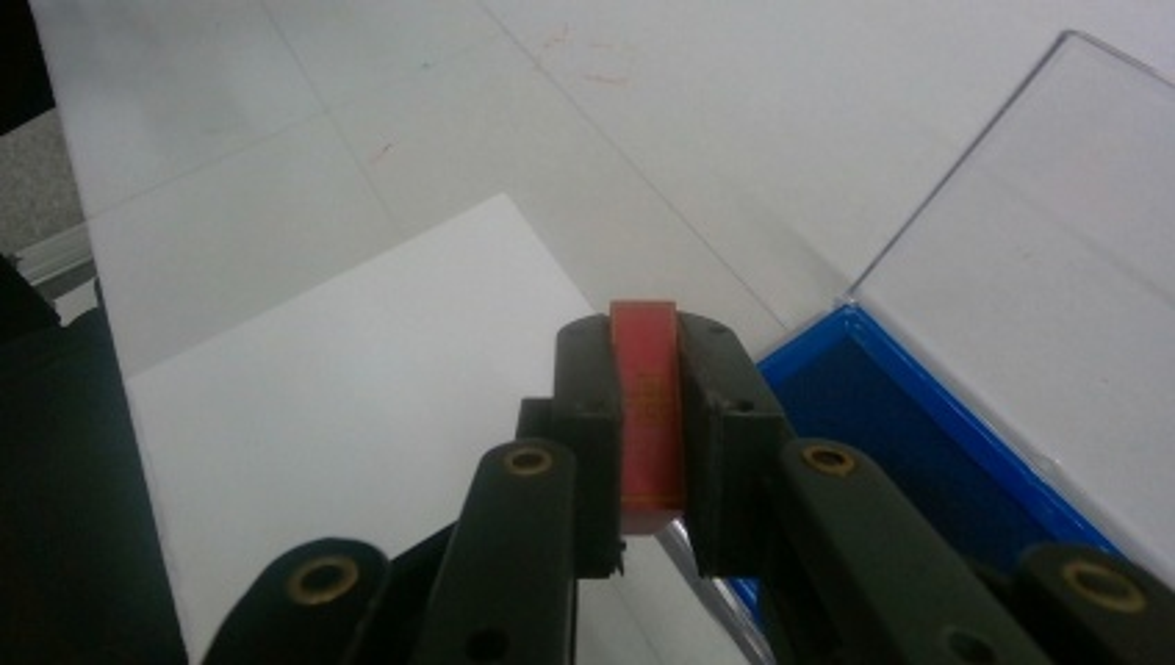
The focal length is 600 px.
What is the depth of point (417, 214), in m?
0.232
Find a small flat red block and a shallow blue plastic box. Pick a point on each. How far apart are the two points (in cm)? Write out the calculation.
Small flat red block: pixel (647, 397), depth: about 9.5 cm
Shallow blue plastic box: pixel (899, 428), depth: about 16.3 cm
Offset in the image plane: about 7.8 cm
Depth offset = 16.3 - 9.5 = 6.8 cm
Distance = sqrt(offset in the image plane^2 + depth offset^2) = sqrt(7.8^2 + 6.8^2) = 10.3 cm
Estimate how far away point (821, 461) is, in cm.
7.2
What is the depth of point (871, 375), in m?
0.171
